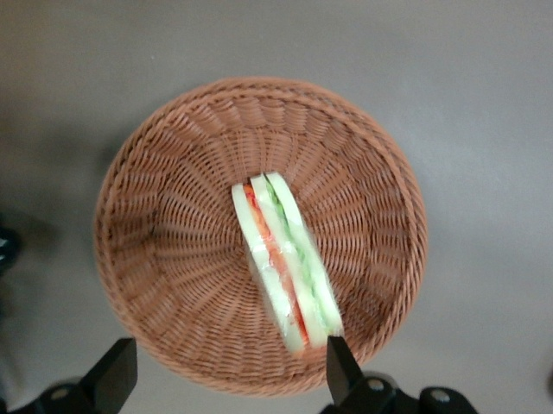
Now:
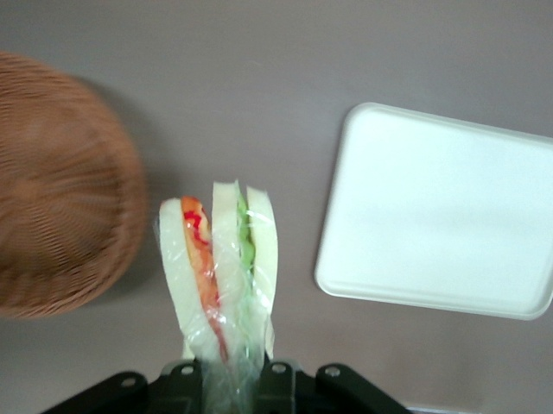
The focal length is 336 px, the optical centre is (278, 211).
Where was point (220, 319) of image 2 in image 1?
moved
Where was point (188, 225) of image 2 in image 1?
moved
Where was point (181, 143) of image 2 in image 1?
[450, 208]
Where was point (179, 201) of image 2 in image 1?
moved
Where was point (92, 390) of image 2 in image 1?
on the gripper
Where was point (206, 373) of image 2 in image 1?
on the gripper
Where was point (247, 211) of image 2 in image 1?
moved
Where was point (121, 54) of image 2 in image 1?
[412, 93]
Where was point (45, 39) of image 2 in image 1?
[331, 63]
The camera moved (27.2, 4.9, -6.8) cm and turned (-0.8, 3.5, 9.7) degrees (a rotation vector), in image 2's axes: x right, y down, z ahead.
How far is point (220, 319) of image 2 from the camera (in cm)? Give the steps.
Match in image 1: it moved, so can't triangulate
Depth ≈ 12.4 cm
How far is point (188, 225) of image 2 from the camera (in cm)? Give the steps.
Match in image 1: it moved, so can't triangulate
Depth ≈ 14.6 cm
